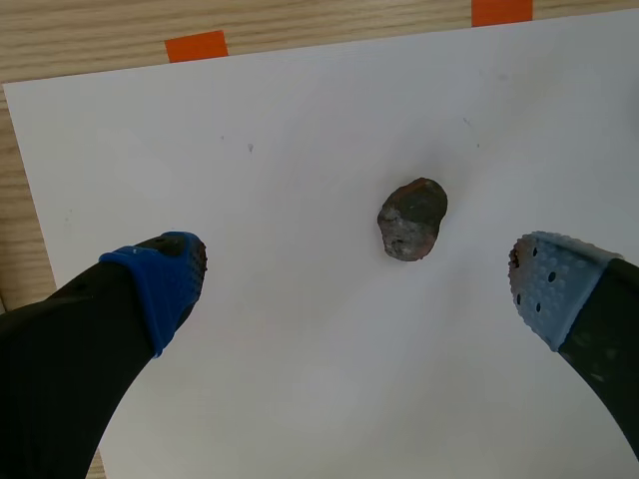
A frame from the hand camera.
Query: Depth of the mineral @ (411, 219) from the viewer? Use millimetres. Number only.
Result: 126
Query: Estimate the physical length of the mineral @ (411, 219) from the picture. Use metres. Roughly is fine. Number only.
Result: 0.03
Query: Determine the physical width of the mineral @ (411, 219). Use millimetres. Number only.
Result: 19
